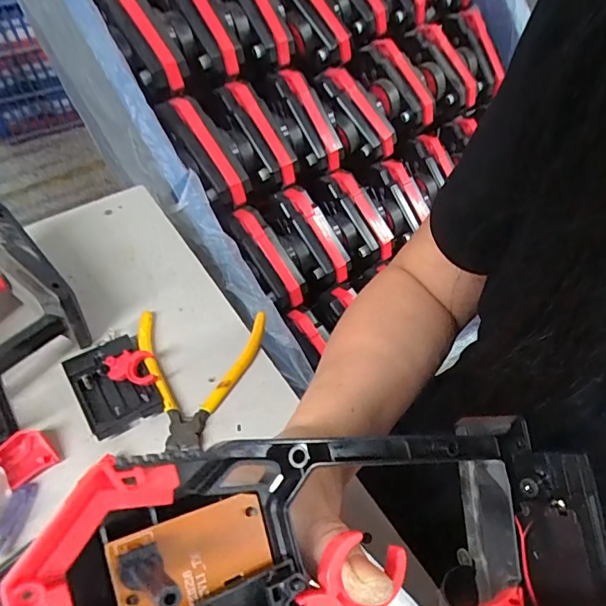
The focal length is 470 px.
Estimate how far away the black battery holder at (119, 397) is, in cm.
38.5
